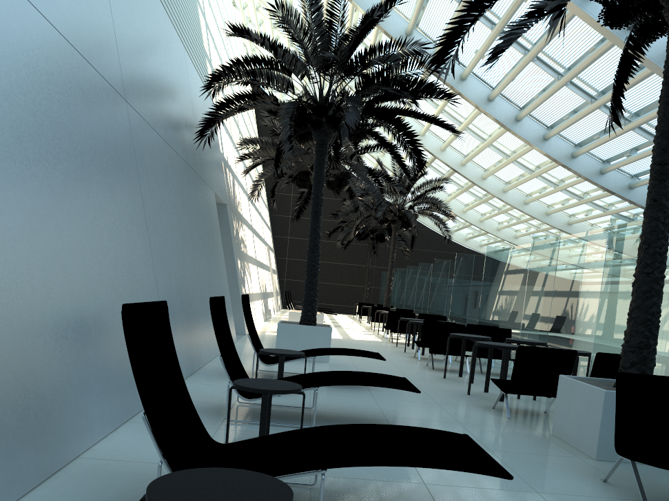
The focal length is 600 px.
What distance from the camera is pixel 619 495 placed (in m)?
4.20

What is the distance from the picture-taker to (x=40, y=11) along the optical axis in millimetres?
4981

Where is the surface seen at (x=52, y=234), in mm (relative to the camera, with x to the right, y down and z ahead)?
(-1998, -109, 4330)

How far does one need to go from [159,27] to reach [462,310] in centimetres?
1041

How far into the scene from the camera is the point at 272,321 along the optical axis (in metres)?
22.4

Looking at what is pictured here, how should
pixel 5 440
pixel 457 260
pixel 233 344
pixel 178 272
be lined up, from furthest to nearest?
pixel 457 260, pixel 178 272, pixel 233 344, pixel 5 440

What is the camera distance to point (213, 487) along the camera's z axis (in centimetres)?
219

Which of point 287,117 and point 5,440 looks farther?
point 287,117

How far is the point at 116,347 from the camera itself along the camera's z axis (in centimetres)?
522

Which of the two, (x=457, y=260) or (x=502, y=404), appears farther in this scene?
(x=457, y=260)

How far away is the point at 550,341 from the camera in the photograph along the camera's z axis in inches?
424

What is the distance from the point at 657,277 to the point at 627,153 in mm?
12422

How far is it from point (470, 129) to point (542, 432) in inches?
631

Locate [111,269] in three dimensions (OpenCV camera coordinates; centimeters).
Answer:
(-202, 17, 550)

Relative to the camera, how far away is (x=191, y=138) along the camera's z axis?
450 inches

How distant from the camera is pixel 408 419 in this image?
630 centimetres

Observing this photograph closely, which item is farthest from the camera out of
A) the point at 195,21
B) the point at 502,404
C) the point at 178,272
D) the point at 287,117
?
the point at 195,21

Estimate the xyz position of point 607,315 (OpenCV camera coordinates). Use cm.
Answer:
(371, 88, 816)

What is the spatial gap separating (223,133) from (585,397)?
1358 centimetres

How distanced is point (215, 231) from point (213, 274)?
1.38 meters

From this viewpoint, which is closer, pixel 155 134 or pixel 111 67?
pixel 111 67

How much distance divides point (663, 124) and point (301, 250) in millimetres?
30586

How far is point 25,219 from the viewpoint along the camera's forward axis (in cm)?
395
